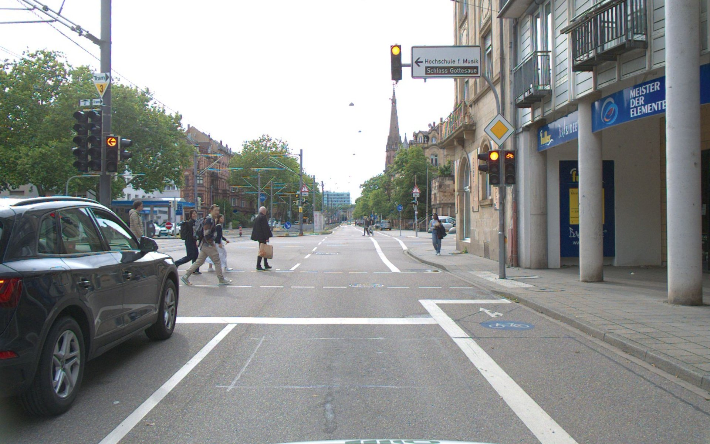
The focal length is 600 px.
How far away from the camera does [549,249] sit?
17.1m

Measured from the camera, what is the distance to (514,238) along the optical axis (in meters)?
17.7

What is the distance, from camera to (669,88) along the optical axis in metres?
9.80

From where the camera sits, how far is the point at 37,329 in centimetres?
409

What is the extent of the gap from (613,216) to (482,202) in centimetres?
513

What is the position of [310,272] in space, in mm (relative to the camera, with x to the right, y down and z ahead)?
(-1411, 1446, 16653)

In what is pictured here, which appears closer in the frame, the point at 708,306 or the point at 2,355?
the point at 2,355

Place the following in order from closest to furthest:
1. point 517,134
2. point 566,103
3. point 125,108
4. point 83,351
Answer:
point 83,351 → point 566,103 → point 517,134 → point 125,108

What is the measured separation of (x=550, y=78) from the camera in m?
14.8

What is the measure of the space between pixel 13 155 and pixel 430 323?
258ft

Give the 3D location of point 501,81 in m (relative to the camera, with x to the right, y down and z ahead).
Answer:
(4.34, -4.00, 18.35)

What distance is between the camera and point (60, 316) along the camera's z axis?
445cm

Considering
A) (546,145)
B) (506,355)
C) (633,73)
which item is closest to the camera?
(506,355)

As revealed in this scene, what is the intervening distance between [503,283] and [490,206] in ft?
23.3

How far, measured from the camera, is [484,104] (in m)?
21.0

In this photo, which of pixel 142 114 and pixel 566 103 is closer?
pixel 566 103

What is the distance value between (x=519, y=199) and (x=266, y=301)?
9749 millimetres

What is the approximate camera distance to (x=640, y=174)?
675 inches

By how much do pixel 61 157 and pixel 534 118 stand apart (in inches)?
2695

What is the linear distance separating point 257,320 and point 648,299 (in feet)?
21.4

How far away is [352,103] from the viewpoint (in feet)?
137

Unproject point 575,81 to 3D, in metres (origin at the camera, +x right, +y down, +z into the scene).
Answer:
(4.83, -2.94, 13.44)

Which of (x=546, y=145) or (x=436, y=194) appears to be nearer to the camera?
(x=546, y=145)
